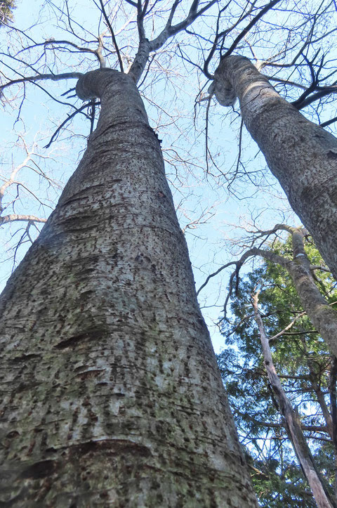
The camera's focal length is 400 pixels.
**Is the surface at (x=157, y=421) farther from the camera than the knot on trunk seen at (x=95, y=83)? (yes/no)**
no

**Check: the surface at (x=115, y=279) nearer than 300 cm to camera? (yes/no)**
yes

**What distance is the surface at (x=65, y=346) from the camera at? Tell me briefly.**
The surface at (x=65, y=346) sits 136.3 cm from the camera.

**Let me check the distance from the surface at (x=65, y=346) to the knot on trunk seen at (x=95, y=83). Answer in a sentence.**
As the crow flies, the surface at (x=65, y=346) to the knot on trunk seen at (x=95, y=83) is 312.5 cm.

